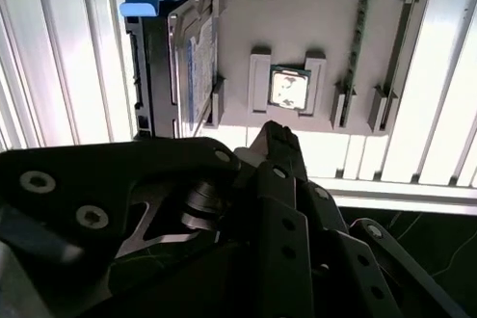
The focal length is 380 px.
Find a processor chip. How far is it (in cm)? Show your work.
Location: (289, 83)
Edges: (287, 108), (291, 69)
Apparent span = sqrt((291 - 287)^2 + (108 - 69)^2) = 39 px
Actual span ≈ 3.5 cm
Depth = focal length * actual span / apparent span = 380 * 3.5 / 39 = 34.1 cm
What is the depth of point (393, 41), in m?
0.323
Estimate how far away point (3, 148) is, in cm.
41.5
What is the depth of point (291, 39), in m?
0.326
